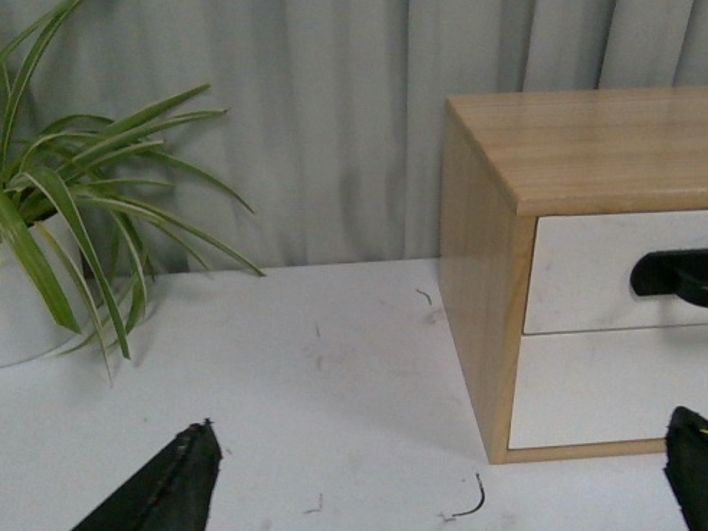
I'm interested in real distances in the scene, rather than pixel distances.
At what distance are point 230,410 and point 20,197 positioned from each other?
0.874 ft

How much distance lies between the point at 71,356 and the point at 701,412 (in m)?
0.53

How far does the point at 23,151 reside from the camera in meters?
0.52

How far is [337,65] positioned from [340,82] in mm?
17

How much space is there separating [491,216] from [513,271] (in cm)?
5.2

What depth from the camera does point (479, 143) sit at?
1.293 feet

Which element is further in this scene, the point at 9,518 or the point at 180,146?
the point at 180,146

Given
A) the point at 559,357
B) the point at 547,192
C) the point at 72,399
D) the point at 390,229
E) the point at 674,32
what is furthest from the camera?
the point at 390,229

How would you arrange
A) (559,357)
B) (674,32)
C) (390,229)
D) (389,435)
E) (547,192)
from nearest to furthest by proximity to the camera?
(547,192) < (559,357) < (389,435) < (674,32) < (390,229)

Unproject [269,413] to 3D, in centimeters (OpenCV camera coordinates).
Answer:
(-6.8, 12.0, 46.3)

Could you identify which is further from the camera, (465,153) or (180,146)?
(180,146)

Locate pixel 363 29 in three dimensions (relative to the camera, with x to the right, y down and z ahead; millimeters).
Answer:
(9, -222, 550)

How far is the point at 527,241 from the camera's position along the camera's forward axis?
0.32m

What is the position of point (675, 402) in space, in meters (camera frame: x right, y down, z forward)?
(0.218, 0.093, 0.376)

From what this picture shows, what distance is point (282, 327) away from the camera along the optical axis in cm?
56.8

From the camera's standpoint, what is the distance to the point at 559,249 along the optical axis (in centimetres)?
31.7

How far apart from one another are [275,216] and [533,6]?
1.094ft

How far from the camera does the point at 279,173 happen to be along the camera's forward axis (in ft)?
2.04

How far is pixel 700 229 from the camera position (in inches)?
12.41

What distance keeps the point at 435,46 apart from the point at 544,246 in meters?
0.30

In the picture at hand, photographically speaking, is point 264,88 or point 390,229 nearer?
point 264,88

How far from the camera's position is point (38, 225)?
48.3 cm

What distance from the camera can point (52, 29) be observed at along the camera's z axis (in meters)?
0.53
